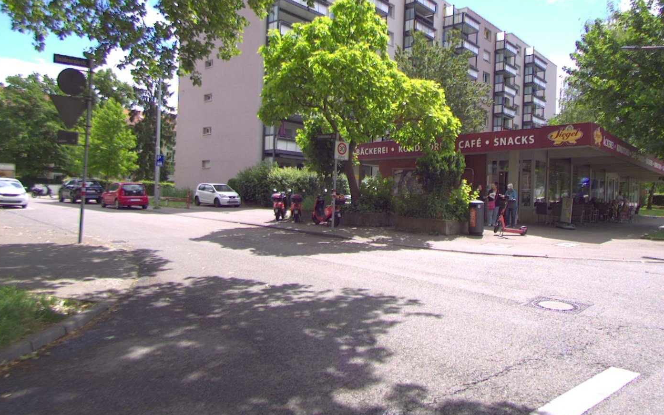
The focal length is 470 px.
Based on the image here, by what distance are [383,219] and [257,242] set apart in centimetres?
601

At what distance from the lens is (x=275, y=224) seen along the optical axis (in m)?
17.5

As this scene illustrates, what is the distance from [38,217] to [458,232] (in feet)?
53.1

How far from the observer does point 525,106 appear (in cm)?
6788

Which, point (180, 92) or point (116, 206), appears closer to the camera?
point (116, 206)

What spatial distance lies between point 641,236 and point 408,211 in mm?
8063

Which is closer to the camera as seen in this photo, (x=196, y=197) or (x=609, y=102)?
(x=609, y=102)

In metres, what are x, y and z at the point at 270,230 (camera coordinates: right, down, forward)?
(-2.02, 0.74, 15.62)

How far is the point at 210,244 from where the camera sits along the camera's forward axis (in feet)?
39.9

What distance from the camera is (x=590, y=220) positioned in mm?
21366

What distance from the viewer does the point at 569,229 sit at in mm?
16890

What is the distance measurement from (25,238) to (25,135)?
53060mm

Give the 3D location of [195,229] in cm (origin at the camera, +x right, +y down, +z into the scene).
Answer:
(-433, 68, 1515)

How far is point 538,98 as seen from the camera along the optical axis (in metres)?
67.6

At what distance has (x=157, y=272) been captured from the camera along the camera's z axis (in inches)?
335

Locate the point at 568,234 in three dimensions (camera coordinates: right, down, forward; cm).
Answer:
(769, 85, 1521)

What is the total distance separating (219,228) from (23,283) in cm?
890

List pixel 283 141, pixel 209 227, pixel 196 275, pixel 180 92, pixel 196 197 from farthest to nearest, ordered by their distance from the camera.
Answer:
pixel 180 92 > pixel 283 141 > pixel 196 197 > pixel 209 227 > pixel 196 275

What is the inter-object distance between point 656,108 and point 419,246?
1378 centimetres

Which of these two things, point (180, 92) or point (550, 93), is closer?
point (180, 92)

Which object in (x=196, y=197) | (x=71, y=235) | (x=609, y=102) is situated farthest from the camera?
(x=196, y=197)

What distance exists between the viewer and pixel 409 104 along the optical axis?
47.0 ft

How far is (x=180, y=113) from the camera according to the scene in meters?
43.1
